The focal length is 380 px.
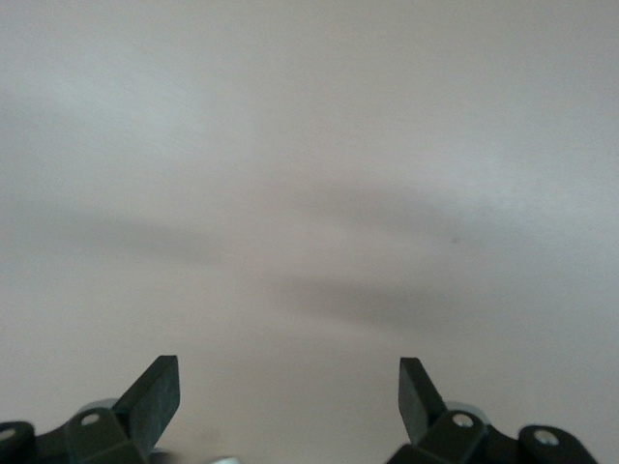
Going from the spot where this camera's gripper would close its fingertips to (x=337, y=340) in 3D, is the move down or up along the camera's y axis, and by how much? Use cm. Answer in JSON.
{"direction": "down", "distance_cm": 3.7}

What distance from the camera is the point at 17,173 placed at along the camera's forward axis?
0.30 meters

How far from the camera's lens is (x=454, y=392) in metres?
0.38

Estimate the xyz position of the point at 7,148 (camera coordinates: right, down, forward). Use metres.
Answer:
(-0.247, -0.071, 0.300)

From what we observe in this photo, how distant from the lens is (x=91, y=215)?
0.32 m

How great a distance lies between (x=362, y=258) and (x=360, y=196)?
0.184 feet

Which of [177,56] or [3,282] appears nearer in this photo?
[177,56]

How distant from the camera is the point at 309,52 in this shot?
0.990 feet

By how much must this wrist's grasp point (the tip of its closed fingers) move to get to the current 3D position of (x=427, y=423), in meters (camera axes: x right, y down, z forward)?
(0.046, -0.004, -0.049)

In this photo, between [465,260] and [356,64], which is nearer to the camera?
[356,64]

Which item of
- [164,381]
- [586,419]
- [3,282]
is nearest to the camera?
[164,381]

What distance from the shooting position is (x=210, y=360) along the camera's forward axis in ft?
1.15

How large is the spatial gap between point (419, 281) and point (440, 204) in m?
0.07

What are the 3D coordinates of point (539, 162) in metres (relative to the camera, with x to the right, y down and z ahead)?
(0.203, -0.066, 0.334)

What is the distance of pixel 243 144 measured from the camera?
0.31 metres

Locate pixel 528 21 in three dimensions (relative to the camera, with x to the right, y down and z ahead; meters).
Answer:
(0.179, -0.178, 0.309)

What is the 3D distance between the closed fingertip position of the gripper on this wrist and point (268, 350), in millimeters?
196

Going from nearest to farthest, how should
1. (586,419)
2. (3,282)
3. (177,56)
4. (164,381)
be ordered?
1. (164,381)
2. (177,56)
3. (3,282)
4. (586,419)

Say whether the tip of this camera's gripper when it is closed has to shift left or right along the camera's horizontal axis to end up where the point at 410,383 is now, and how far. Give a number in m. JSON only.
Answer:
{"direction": "right", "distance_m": 0.045}

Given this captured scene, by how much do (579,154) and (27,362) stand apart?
0.54 meters

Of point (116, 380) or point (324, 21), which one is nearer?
point (324, 21)

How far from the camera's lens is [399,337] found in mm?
359

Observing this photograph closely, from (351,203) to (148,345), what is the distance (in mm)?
226

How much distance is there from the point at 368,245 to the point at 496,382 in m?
0.20

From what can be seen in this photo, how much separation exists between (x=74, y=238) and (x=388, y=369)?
31.0cm

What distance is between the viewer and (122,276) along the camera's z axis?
1.077ft

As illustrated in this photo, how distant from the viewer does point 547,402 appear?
386mm
